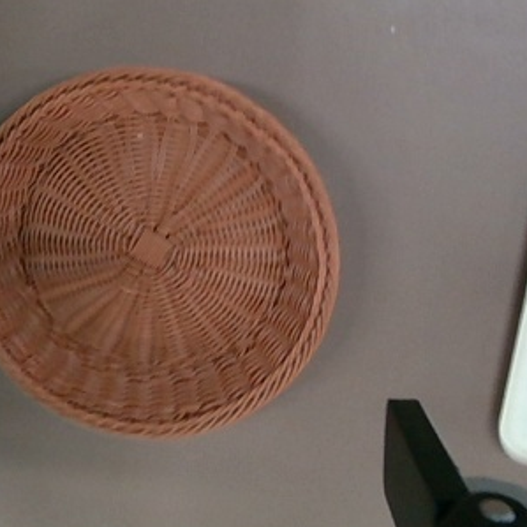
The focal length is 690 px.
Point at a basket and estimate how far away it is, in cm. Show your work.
Location: (148, 231)
Opposite edges: (146, 69), (146, 434)
Size in pixels = 434 - 69 = 365 px
Real size ~ 28.9 cm
Distance = focal length * real size / size in pixels = 690 * 28.9 / 365 = 54.6 cm
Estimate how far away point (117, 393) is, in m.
0.567
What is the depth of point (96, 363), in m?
0.574
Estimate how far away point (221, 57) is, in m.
0.535
